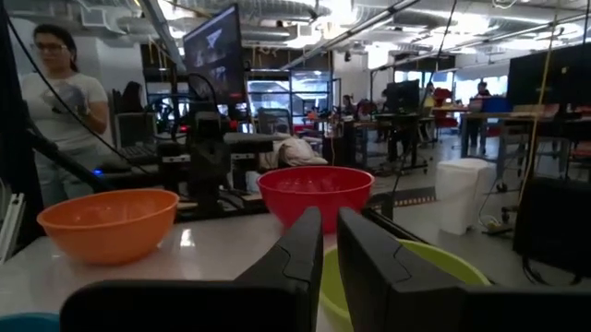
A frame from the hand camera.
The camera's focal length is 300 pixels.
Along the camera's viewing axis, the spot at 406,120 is 159.5 in out.
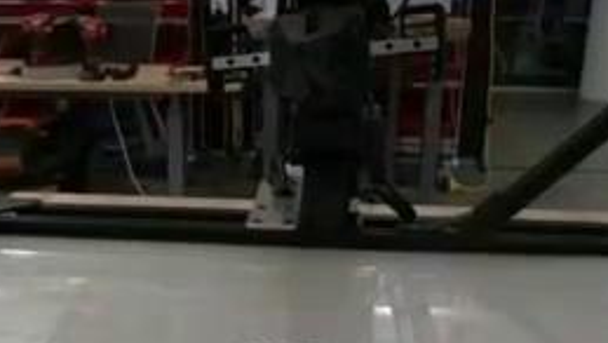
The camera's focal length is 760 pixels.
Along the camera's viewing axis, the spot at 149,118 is 135.2 in out.
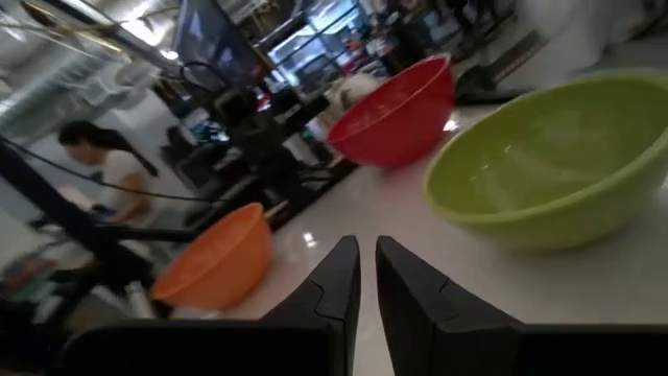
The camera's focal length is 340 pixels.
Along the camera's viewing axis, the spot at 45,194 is 23.9 in out.
